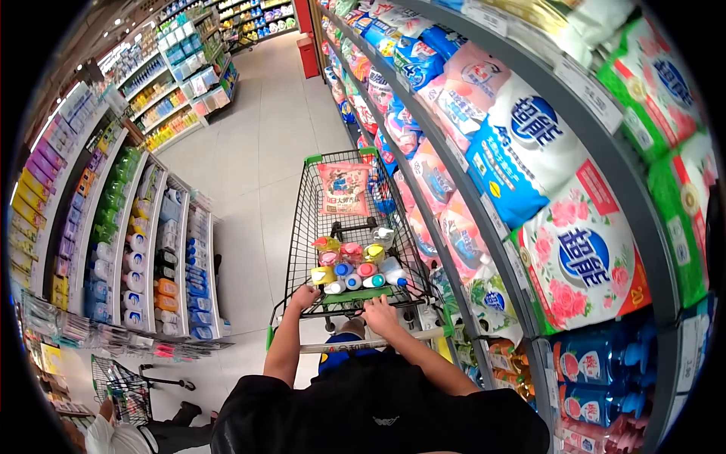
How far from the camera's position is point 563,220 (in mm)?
243

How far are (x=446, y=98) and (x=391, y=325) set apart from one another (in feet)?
1.88

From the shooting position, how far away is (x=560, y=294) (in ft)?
0.86

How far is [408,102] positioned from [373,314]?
2.010 feet

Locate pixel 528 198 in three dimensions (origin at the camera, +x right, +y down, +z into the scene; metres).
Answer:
(0.275, -0.067, 0.325)

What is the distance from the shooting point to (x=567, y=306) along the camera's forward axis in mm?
248

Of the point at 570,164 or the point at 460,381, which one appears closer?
the point at 570,164

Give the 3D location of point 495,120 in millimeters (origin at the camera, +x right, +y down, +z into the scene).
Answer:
(239, -217, 347)

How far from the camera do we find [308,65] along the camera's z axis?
226.5 cm

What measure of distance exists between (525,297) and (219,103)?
117.84 inches

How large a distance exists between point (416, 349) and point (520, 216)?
0.37 metres

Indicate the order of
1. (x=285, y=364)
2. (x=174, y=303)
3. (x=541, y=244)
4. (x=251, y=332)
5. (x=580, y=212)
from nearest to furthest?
(x=580, y=212) → (x=541, y=244) → (x=285, y=364) → (x=174, y=303) → (x=251, y=332)

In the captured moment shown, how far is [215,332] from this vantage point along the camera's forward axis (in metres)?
1.20

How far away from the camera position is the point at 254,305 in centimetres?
145.9

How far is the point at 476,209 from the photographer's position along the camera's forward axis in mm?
463

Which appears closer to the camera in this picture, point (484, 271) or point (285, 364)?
point (285, 364)

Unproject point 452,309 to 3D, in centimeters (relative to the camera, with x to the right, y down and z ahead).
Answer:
(32.5, 27.2, 81.4)

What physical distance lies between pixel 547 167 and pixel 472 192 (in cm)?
21.2

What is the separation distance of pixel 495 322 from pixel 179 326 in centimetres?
140.4

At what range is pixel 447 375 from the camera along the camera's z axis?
41.1cm

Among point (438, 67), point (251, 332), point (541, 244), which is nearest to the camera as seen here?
point (541, 244)

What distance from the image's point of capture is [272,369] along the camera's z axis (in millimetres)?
412
